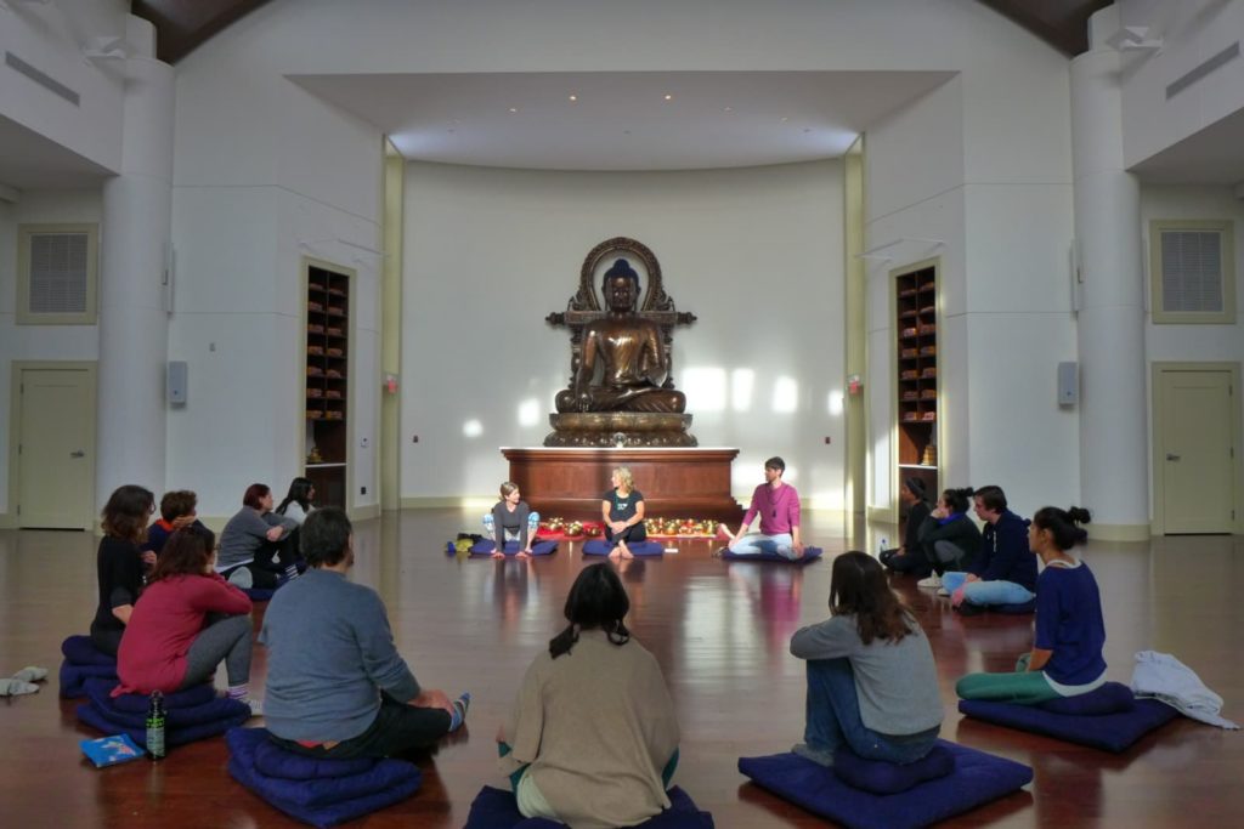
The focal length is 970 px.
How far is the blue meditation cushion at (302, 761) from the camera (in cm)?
262.8
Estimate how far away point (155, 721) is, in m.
2.979
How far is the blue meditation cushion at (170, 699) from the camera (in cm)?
322.1
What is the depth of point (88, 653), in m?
3.695
